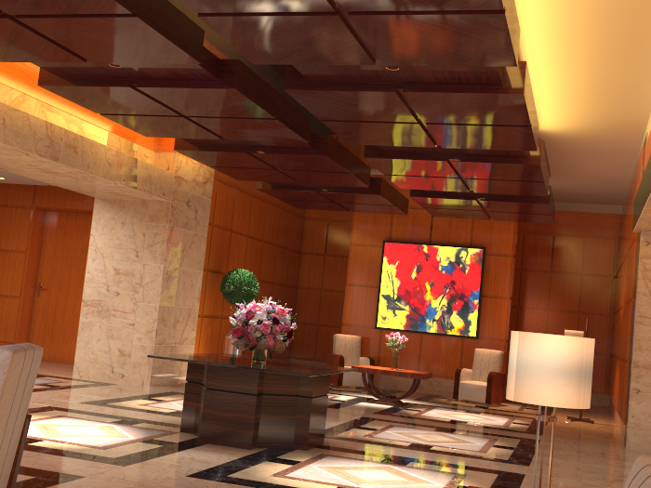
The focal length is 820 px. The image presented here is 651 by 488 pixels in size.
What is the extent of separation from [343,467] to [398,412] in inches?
194

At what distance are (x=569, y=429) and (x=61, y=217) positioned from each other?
934cm

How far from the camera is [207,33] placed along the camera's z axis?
8942 mm

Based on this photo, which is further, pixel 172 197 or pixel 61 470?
pixel 172 197

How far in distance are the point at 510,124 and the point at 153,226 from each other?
20.7ft

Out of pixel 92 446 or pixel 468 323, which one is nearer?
pixel 92 446

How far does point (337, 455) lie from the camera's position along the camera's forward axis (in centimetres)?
756

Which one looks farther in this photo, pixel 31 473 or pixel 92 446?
pixel 92 446

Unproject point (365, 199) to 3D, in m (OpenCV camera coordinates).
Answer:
(0.68, -0.75, 13.79)

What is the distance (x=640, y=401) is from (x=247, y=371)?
5.34m

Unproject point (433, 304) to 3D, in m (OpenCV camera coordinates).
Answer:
(2.07, 1.15, 15.68)

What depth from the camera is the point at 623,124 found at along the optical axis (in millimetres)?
10809

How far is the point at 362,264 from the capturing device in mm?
16260

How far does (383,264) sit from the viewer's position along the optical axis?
1606 cm

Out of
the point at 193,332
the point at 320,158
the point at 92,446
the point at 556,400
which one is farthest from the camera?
the point at 193,332

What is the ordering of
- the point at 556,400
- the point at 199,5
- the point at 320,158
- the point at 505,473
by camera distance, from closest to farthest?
1. the point at 556,400
2. the point at 199,5
3. the point at 505,473
4. the point at 320,158

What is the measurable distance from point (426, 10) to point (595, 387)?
1315 cm

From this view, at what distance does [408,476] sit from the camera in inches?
270

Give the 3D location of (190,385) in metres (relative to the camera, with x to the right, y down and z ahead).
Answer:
(-1.32, 1.39, 8.12)

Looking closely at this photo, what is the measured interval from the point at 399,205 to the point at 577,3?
25.0 ft

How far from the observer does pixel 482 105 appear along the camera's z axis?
24.2 ft

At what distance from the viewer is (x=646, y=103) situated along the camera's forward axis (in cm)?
980

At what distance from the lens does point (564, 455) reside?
29.4ft
